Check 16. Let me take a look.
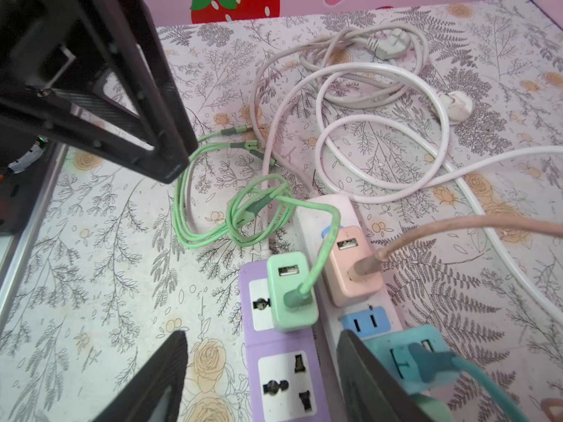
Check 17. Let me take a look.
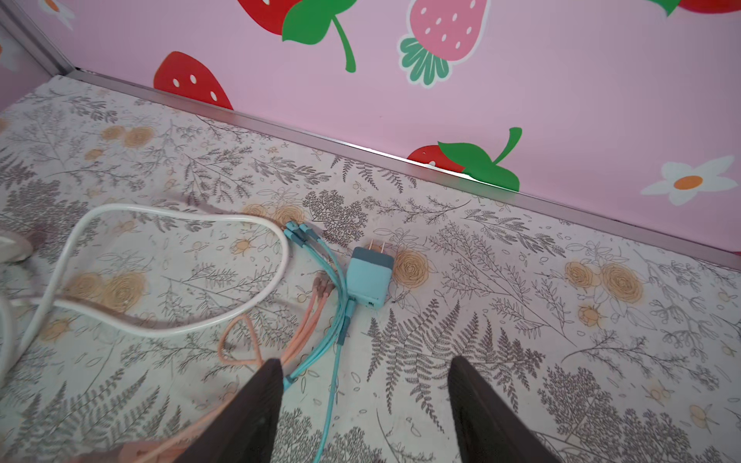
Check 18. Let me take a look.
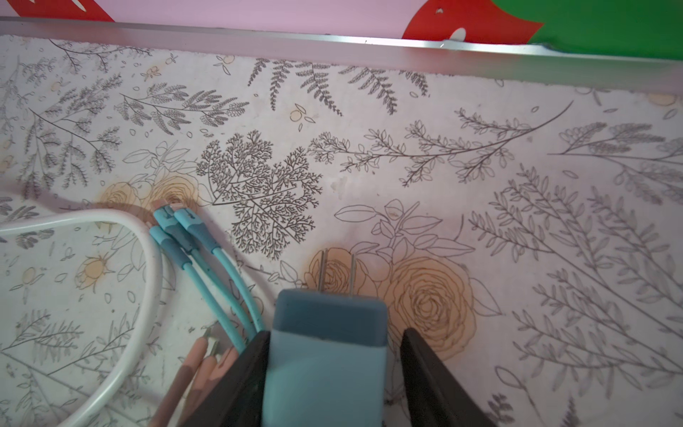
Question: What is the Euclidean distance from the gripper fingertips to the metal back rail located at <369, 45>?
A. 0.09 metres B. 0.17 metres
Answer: B

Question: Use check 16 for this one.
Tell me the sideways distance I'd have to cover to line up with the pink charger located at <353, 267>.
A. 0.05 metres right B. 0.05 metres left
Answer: A

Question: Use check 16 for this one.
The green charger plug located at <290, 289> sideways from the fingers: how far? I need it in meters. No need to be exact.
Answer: 0.02 metres right.

